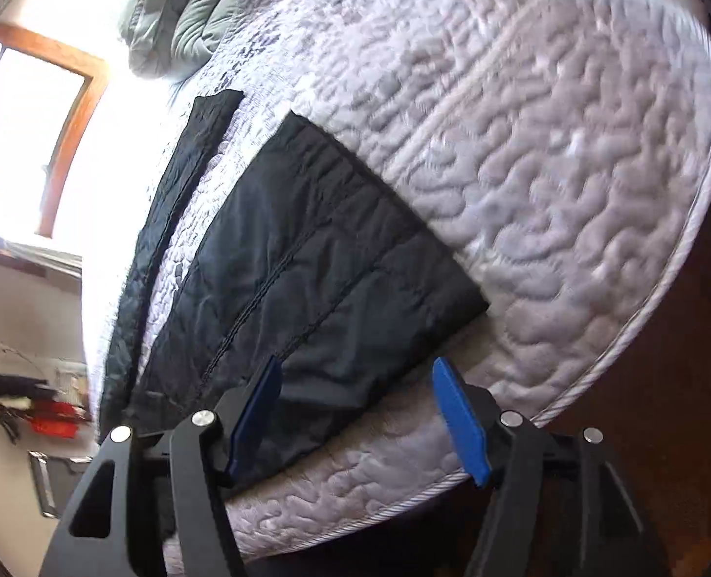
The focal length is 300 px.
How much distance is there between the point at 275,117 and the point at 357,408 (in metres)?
0.26

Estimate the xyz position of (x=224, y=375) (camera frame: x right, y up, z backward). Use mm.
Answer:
(-109, -72, -226)

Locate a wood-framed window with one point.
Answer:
(37, 127)

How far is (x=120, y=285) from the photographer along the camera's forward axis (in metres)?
0.64

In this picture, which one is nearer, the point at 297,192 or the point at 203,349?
the point at 297,192

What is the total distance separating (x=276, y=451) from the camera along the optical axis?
0.19 meters

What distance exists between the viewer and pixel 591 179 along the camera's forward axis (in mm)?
106

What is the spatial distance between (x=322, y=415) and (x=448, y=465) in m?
0.08

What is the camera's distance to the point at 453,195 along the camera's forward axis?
150mm

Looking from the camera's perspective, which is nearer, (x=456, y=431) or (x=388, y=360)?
(x=456, y=431)

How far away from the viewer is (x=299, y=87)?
235 mm

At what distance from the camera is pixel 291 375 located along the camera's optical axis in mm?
182

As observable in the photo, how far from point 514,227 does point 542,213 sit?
0.02 meters

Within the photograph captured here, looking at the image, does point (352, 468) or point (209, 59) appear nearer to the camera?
point (352, 468)

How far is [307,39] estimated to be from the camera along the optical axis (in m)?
0.26

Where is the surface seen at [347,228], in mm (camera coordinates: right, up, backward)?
(-5, 34, -167)

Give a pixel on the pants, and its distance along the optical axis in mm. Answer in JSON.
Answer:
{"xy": [306, 259], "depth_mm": 181}

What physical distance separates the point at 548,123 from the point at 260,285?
0.689 feet

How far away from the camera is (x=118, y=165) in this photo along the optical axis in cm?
123.5
